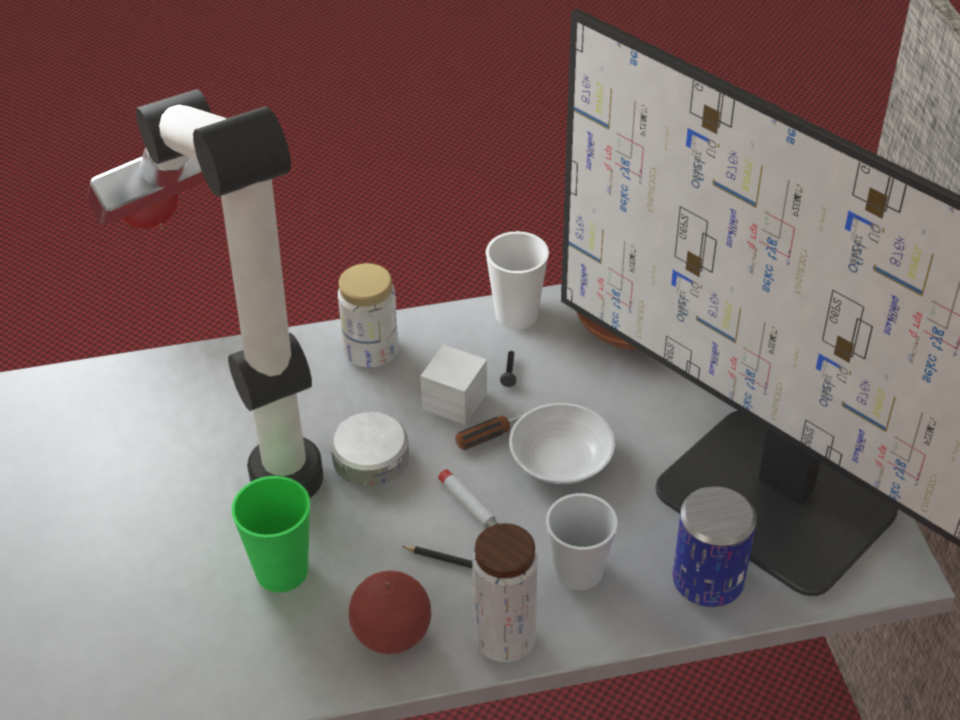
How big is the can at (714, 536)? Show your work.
Actual span: about 12.4 cm
Opposite edges: (703, 605), (723, 487)
Span in pixels = sqrt((723 - 703)^2 + (605 - 487)^2) = 120 px
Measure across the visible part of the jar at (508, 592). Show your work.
Actual span: about 5.9 cm
Opposite edges: (473, 592), (536, 592)
Span in pixels = 536 - 473 = 63 px
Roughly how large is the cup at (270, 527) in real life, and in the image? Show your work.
Actual span: about 11.9 cm
Opposite edges: (270, 476), (270, 590)
Span in pixels = 590 - 476 = 114 px
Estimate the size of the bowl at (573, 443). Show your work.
Actual span: about 11.5 cm
Opposite edges: (509, 443), (614, 443)
Span in pixels = 614 - 509 = 105 px
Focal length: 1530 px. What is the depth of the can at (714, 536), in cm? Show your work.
Distance from the camera = focal length * actual span / span in pixels = 1530 * 12.4 / 120 = 158.1 cm
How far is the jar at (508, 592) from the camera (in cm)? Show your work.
Distance from the camera = focal length * actual span / span in pixels = 1530 * 5.9 / 63 = 143.3 cm
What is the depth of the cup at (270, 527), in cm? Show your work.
Distance from the camera = focal length * actual span / span in pixels = 1530 * 11.9 / 114 = 159.7 cm
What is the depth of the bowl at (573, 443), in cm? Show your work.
Distance from the camera = focal length * actual span / span in pixels = 1530 * 11.5 / 105 = 167.6 cm
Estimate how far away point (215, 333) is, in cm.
282.3
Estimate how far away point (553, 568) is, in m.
1.586
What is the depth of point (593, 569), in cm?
153.7
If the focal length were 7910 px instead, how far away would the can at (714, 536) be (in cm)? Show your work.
Distance from the camera = focal length * actual span / span in pixels = 7910 * 12.4 / 120 = 817.4 cm
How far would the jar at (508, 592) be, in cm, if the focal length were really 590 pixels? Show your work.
Distance from the camera = focal length * actual span / span in pixels = 590 * 5.9 / 63 = 55.3 cm
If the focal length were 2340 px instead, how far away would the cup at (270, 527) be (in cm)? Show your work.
Distance from the camera = focal length * actual span / span in pixels = 2340 * 11.9 / 114 = 244.3 cm
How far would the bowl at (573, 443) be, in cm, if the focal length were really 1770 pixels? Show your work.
Distance from the camera = focal length * actual span / span in pixels = 1770 * 11.5 / 105 = 193.9 cm
